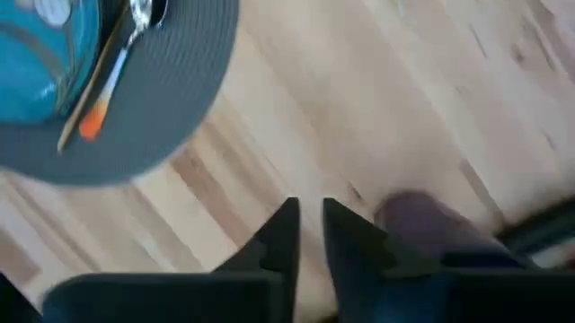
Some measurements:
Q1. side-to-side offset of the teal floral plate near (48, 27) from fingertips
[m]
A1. left by 0.217 meters

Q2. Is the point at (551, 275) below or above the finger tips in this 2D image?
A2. below

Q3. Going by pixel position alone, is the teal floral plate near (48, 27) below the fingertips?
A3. no

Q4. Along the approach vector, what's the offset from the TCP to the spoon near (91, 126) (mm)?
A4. around 175 millimeters

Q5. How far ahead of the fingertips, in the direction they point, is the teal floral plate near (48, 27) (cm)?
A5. around 18.1 centimeters

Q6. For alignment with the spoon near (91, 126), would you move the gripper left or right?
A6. left

